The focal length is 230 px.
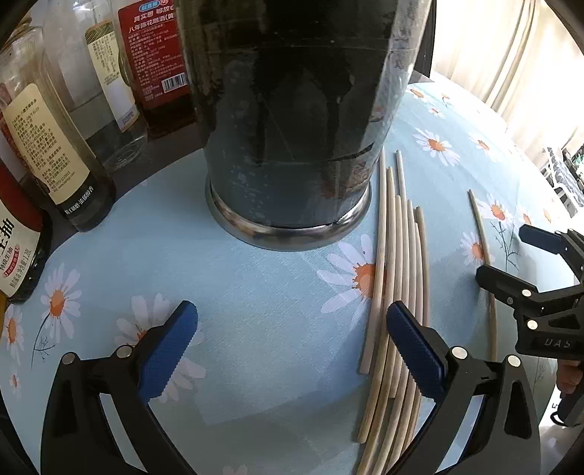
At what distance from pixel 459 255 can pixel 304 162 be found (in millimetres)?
136

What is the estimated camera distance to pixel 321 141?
3.09 inches

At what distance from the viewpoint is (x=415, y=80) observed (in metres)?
0.331

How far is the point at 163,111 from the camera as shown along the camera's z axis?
17.1cm

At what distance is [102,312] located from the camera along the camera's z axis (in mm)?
105

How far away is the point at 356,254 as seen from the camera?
0.136 m

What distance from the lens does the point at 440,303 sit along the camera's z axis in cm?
12.1

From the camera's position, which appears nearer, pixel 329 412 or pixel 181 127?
pixel 329 412

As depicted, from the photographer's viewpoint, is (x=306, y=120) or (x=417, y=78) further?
(x=417, y=78)

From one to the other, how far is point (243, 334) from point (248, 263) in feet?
0.132

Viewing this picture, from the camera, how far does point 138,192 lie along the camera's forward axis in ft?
0.502

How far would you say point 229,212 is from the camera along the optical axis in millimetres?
134

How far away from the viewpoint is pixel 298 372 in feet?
0.332

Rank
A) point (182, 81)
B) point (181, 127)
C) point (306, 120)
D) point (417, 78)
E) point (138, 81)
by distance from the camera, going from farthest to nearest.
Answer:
point (417, 78)
point (181, 127)
point (182, 81)
point (138, 81)
point (306, 120)

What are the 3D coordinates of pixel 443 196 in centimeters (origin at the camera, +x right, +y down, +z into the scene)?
(13.1, -3.6, 16.8)

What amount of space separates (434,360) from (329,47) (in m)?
0.106

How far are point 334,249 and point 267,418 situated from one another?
0.334 ft

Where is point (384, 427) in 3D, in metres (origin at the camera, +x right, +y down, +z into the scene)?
(0.049, 0.100, 0.085)

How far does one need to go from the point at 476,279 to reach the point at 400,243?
7.1 centimetres

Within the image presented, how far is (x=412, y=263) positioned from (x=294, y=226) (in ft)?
0.259

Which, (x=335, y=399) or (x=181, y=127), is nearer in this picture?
(x=335, y=399)

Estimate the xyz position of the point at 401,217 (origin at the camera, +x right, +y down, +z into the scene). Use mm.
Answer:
(78, -14, 152)

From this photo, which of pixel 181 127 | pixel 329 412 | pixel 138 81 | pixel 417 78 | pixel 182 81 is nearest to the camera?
pixel 329 412
